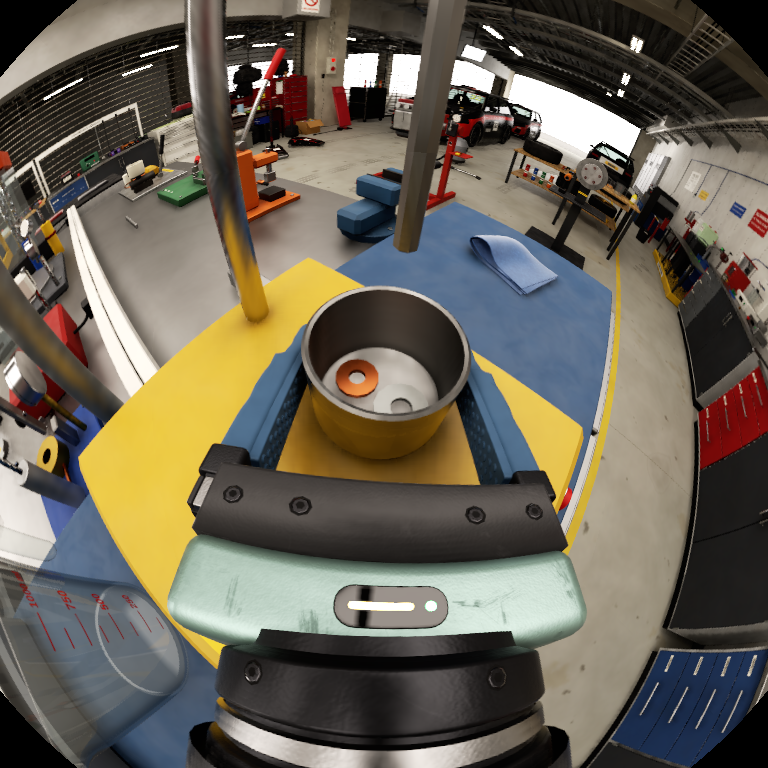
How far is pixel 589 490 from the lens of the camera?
4.062 ft

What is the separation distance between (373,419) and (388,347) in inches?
3.23

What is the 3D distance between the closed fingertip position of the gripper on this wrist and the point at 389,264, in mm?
204

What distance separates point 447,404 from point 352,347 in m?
0.080

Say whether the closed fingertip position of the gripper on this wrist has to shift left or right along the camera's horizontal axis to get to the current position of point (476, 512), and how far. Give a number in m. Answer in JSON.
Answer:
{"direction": "right", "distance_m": 0.020}

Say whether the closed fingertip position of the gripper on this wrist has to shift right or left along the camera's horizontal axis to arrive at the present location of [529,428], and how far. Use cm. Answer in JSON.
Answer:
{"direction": "right", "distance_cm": 9.1}

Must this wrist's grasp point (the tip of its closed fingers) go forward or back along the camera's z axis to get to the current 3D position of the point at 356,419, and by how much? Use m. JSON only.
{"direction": "back", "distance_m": 0.060}

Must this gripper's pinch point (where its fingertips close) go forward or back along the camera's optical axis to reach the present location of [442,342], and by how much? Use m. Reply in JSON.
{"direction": "back", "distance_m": 0.021}

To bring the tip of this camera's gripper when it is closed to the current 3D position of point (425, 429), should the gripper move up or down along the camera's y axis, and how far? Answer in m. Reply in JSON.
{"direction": "down", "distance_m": 0.042}

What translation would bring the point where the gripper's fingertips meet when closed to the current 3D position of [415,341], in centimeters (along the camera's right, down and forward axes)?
(1.8, -0.1, -0.3)

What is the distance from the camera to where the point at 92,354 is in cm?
39.8

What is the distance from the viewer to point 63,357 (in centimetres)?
12.4

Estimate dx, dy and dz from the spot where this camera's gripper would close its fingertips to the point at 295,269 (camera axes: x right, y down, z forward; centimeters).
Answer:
(-7.3, -7.1, 5.8)

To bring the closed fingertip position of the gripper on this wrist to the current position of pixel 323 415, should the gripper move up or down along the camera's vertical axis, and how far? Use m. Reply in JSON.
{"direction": "down", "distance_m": 0.037}

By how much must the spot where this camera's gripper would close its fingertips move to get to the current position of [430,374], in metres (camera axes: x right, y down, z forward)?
(0.027, 0.018, 0.003)

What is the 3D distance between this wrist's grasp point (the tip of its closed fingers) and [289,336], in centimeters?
6.6

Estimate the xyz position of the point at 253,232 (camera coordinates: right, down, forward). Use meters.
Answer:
(-0.325, -0.377, 0.621)

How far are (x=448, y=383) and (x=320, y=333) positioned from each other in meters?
0.067

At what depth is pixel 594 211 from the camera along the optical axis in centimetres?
193.2

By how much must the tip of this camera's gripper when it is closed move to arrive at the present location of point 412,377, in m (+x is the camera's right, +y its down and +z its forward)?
(0.017, 0.019, 0.004)
